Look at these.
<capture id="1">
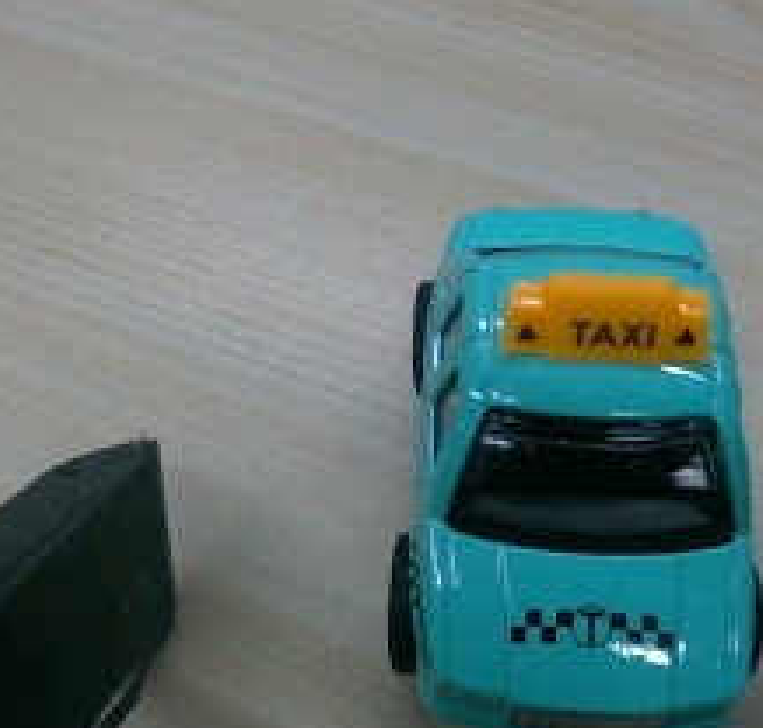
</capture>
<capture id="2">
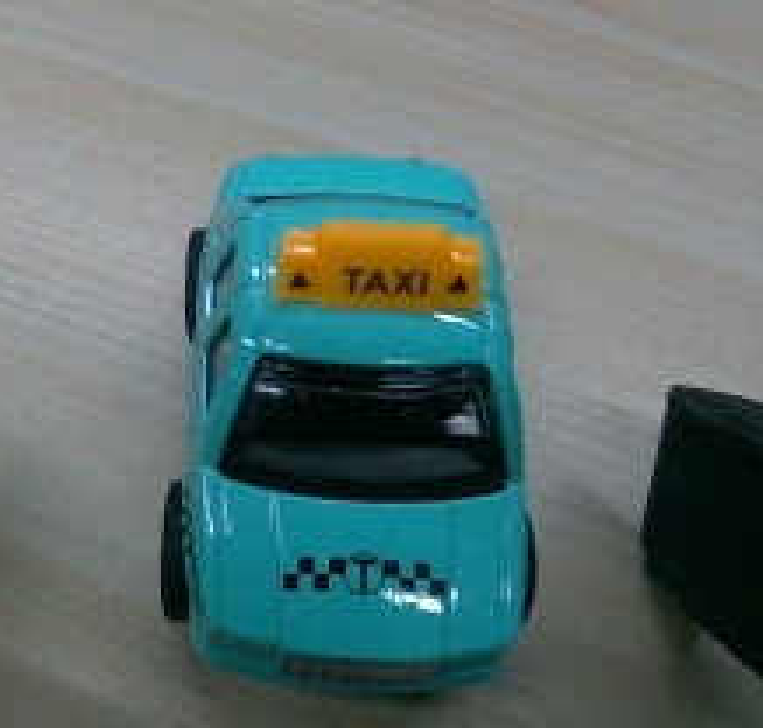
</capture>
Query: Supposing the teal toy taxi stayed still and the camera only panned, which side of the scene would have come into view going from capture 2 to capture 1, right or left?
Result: left
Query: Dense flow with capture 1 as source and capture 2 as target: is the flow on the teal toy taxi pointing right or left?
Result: left
